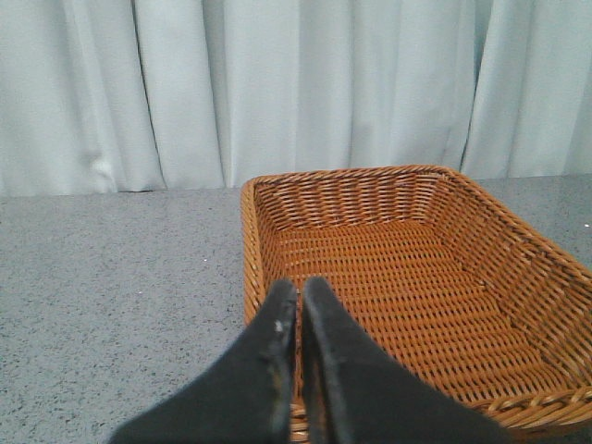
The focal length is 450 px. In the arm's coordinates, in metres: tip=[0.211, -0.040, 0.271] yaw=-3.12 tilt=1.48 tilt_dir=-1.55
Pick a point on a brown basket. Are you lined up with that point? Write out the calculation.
Brown basket: pixel (472, 298)
Spot straight below the gripper: below the image
Offset right in the image: about 0.156 m
Offset up in the image: about 0.222 m
Image right, in the arm's axes = (cos(yaw), sin(yaw)) = (cos(-3.12), sin(-3.12)) = (-1.000, -0.022)
Image up, in the arm's axes = (-sin(yaw), cos(yaw)) = (0.022, -1.000)
Move = offset right * image right + offset up * image up = 0.156 * (-1.000, -0.022) + 0.222 * (0.022, -1.000) = (-0.151, -0.225) m
Target = tip + move = (0.211, -0.040) + (-0.151, -0.225) = (0.060, -0.265) m
Distance to move = sqrt((-0.151)^2 + (-0.225)^2) = 0.271 m
Lined up (within 0.02 m)? 0.271 >= 0.02, so no
